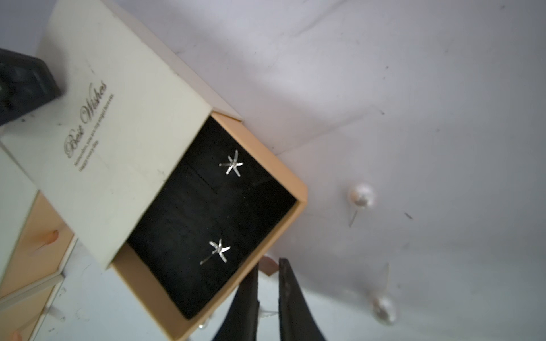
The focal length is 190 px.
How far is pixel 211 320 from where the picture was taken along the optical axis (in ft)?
0.40

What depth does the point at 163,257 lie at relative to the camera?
112mm

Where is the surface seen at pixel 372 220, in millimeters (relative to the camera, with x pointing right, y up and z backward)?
(52, -26, -95)

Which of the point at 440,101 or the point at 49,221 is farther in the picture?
the point at 49,221

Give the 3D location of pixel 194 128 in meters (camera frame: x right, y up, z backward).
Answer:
(-0.029, 0.013, -0.076)

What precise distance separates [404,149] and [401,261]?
5.1 centimetres

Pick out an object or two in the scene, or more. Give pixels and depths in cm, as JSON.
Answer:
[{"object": "jewelry box", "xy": [124, 124], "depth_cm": 8.3}]

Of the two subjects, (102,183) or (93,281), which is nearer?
(102,183)

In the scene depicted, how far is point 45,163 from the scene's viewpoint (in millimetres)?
96

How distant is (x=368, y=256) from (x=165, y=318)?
0.345 feet

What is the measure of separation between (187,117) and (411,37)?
10.3 cm

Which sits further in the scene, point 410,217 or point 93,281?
point 93,281

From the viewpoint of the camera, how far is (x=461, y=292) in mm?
88

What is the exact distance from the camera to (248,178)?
0.10 meters

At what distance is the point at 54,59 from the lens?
3.48 inches

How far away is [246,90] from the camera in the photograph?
10.4 centimetres

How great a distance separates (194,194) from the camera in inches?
4.25

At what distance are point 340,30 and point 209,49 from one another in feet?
0.23
